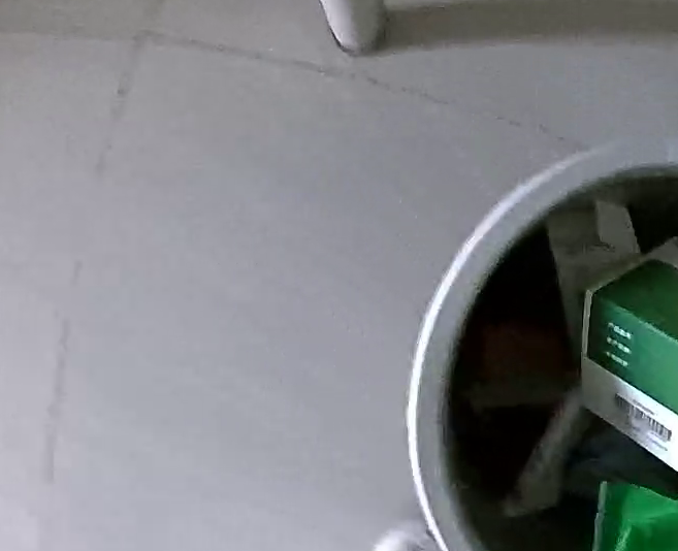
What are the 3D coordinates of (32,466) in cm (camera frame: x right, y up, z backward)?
(-31.9, -17.7, -56.9)

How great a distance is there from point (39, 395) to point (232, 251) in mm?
242

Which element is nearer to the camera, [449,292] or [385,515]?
[449,292]

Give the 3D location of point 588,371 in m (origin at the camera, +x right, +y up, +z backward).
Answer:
(0.134, -0.050, -0.319)

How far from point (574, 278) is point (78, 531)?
1.728ft

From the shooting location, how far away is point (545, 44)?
20.50 inches

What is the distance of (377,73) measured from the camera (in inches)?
21.00

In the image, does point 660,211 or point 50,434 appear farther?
point 50,434

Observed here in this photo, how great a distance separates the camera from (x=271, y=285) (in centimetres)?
54.5

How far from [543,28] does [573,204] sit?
0.883ft

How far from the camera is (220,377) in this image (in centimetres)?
55.1

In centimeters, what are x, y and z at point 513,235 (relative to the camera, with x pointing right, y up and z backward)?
(7.6, 1.9, -27.3)

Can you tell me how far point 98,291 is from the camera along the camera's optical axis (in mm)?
558

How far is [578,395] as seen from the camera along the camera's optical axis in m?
0.339

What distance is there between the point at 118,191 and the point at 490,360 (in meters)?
0.370

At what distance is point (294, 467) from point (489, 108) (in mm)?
360

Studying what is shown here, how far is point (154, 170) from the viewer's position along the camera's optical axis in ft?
1.809

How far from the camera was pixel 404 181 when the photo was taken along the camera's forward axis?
0.534 m

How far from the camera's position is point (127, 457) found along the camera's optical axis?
0.560 meters

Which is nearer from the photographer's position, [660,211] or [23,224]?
[660,211]

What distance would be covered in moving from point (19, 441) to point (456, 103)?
1.723 ft
